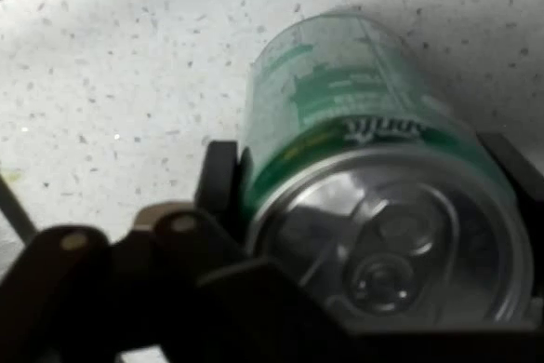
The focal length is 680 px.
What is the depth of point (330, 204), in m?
0.125
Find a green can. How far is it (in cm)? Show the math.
Pixel: (385, 182)
Endpoints: (243, 170), (501, 170)
Size in pixels = 501 - 243 = 258 px
True size ~ 4.9 cm
Distance from the camera = focal length * true size / size in pixels = 680 * 4.9 / 258 = 12.9 cm
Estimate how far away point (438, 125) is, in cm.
12.8
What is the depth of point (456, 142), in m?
0.125
